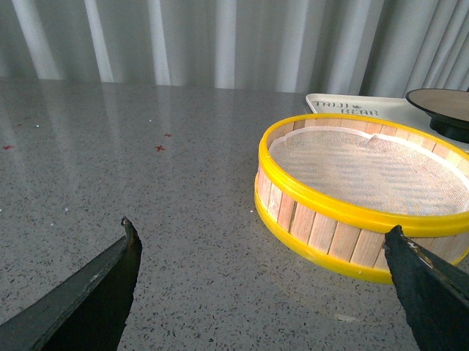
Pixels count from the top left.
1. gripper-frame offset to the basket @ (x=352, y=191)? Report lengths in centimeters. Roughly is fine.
Move 11cm to the right, 9cm down and 18cm forward.
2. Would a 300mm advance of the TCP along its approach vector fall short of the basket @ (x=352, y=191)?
no
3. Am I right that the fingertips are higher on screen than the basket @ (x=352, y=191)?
No.
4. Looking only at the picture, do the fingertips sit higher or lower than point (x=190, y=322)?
In the picture, the fingertips appear higher than point (x=190, y=322).
